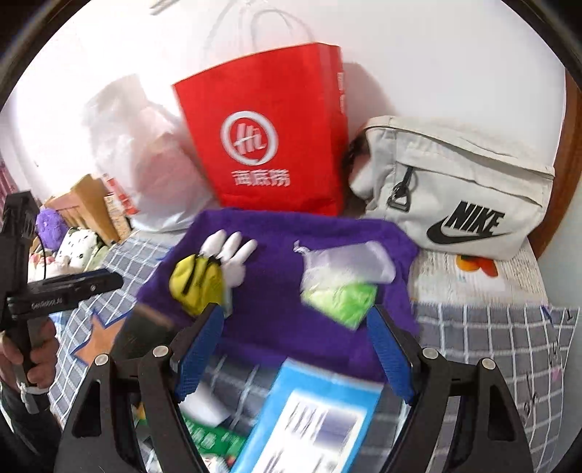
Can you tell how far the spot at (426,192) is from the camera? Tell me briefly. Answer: It's about 248 mm away.
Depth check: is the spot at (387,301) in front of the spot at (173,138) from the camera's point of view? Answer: yep
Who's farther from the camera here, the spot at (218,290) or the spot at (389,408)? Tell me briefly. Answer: the spot at (218,290)
